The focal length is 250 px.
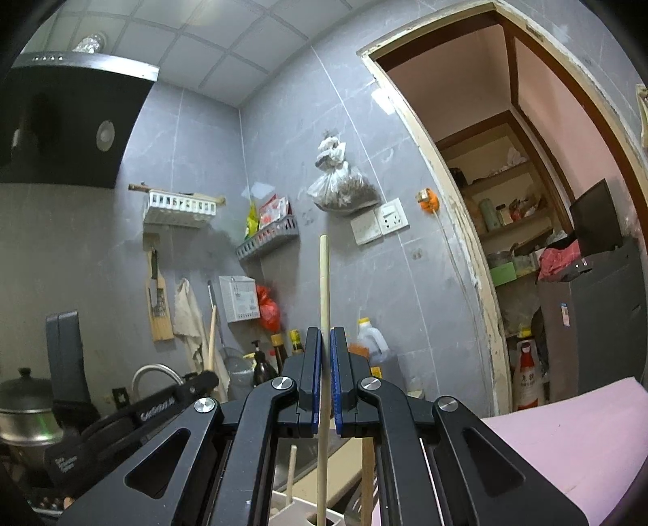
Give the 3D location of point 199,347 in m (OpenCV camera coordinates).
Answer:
(-0.365, 0.230, 0.655)

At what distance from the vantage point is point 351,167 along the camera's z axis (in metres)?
0.706

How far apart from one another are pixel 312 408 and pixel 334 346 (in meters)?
0.038

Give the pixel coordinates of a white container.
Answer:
(299, 514)

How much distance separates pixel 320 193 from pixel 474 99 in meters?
1.876

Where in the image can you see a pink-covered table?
[574, 436]

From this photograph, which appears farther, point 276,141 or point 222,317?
point 276,141

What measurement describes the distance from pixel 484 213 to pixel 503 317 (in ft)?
2.578

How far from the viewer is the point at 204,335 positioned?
2.215 feet

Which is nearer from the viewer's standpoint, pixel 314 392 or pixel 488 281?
pixel 314 392

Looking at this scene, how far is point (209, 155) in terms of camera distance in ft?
3.216

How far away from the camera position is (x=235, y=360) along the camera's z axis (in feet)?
2.582

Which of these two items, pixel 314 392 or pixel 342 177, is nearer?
pixel 314 392

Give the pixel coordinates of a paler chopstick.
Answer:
(324, 283)

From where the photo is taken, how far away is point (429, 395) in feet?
1.960

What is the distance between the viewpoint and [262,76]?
1058 mm

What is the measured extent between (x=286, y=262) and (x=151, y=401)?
2.777ft

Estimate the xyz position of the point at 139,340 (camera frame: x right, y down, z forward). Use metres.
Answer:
(-0.527, 0.205, 0.561)

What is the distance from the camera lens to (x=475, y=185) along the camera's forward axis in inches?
61.73

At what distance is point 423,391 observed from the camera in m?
0.607
